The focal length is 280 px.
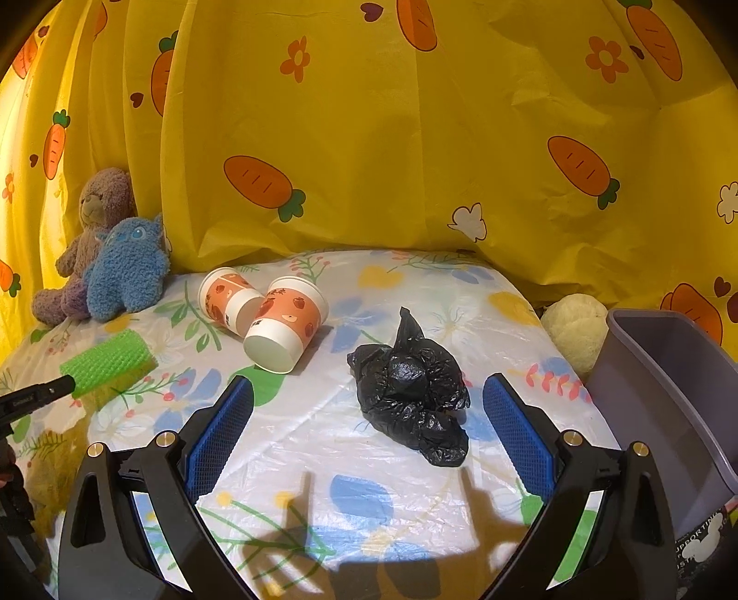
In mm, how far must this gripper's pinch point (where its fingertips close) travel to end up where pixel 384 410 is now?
75

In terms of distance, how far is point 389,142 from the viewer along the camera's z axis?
32.1 cm

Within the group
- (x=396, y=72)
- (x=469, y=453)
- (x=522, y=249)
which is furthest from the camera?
(x=522, y=249)

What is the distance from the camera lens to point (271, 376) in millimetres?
259

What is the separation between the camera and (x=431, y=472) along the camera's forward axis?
17.0 centimetres

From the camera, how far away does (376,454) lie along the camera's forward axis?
186 millimetres

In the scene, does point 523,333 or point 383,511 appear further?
point 523,333

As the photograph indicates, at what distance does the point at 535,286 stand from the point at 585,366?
7.16 inches

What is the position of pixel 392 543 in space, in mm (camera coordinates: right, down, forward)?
(15, 146, 126)

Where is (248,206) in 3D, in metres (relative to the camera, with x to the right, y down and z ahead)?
(-0.212, -0.172, 0.462)

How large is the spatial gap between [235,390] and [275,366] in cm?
16.8

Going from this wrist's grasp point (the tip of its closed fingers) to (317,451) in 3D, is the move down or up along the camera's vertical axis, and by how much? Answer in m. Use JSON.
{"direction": "down", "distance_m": 0.074}

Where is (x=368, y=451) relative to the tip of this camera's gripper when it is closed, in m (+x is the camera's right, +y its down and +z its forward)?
(0.000, 0.073, 0.060)

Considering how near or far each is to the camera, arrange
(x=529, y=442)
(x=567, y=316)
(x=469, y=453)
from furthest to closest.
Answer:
(x=567, y=316) > (x=469, y=453) > (x=529, y=442)

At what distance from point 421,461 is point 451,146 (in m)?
0.343

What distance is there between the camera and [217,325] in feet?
1.108

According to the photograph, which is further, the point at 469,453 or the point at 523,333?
the point at 523,333

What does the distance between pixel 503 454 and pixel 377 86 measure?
0.402 meters

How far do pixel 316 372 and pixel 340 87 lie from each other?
35.5cm

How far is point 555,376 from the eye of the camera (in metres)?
0.226

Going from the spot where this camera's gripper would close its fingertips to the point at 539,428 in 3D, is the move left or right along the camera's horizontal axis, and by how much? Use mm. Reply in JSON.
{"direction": "right", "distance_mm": 53}

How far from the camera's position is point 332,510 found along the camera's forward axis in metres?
0.148

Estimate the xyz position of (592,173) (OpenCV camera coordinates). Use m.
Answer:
(0.385, -0.219, 0.336)

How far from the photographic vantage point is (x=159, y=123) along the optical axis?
1.118ft

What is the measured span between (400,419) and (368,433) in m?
0.033

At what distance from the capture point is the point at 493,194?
14.54 inches
